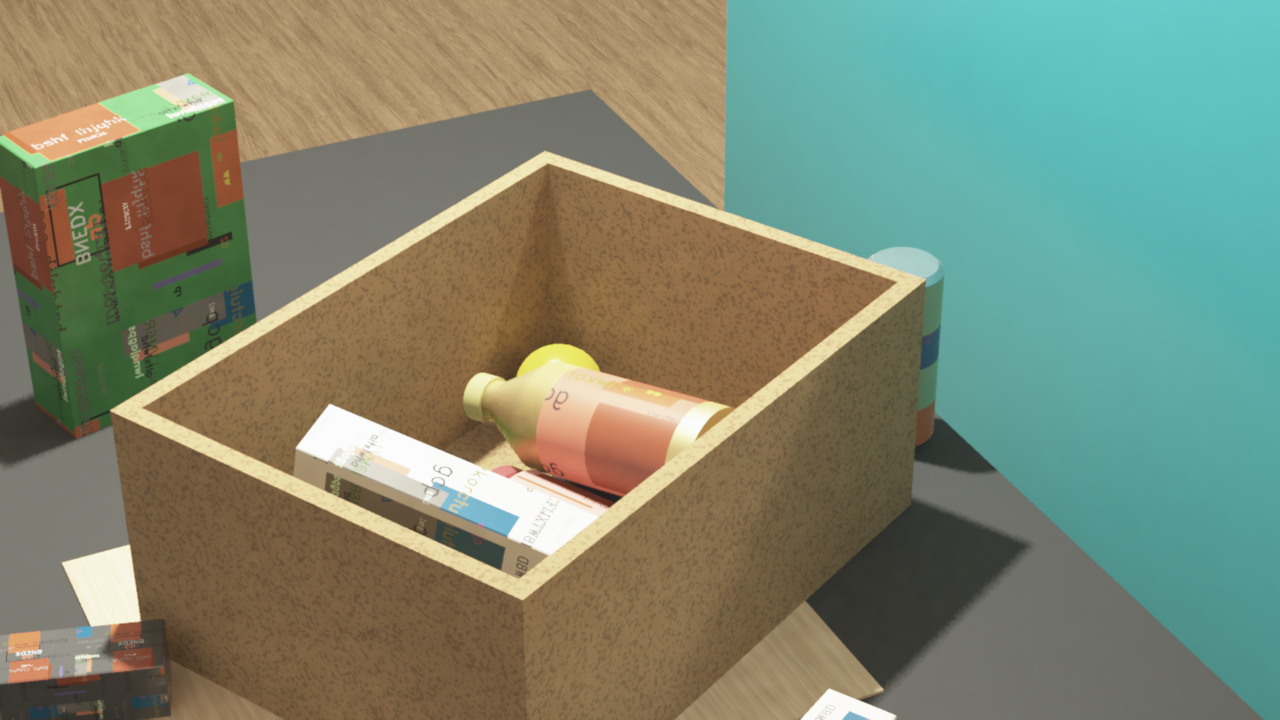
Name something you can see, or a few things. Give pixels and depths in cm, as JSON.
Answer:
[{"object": "box", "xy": [126, 244], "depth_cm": 161.3}]

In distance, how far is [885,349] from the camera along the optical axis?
1473 millimetres

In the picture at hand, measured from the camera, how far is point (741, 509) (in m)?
1.382

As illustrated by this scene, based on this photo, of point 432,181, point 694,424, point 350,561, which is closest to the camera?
point 350,561

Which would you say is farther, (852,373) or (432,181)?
(432,181)

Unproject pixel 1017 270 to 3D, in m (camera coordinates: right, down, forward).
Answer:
(0.283, -0.067, 1.805)

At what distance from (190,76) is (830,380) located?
52.4 cm

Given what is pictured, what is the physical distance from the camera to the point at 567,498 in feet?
4.711

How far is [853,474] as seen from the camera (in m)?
1.491

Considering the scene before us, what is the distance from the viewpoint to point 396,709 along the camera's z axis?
132.5 cm

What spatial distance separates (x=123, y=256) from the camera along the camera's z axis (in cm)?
161.5

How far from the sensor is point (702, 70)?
12.328ft

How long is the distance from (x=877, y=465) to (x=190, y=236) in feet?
1.636

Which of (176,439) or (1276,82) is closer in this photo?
(176,439)

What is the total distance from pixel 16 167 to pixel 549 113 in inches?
24.32

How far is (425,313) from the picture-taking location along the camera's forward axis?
1565mm

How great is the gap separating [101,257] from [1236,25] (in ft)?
2.465

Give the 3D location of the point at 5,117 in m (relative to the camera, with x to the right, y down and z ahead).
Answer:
(-0.957, -0.366, 3.628)
